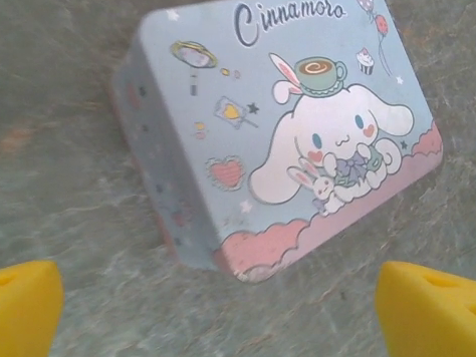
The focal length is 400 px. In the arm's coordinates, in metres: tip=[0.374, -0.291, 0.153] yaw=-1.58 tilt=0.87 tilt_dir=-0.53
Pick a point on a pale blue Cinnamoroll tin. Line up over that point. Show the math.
Pale blue Cinnamoroll tin: at (288, 123)
Going straight down, the gripper lands at: (90, 262)
Error right in the picture ≈ 0.074 m
Error up in the picture ≈ 0.066 m
Picture right, in the arm's axes = (cos(yaw), sin(yaw)) = (cos(-1.58), sin(-1.58)) = (-0.009, -1.000)
Picture up, in the arm's axes = (-sin(yaw), cos(yaw)) = (1.000, -0.009)
Move = error right · picture right + error up · picture up = 0.074 · (-0.009, -1.000) + 0.066 · (1.000, -0.009) = (0.065, -0.075) m
Goal = tip + move = (0.374, -0.291) + (0.065, -0.075) = (0.439, -0.366) m
Distance to move = √(0.065² + (-0.075)²) = 0.099 m
Lined up to begin with (within 0.02 m)? 0.099 ≥ 0.02, so no
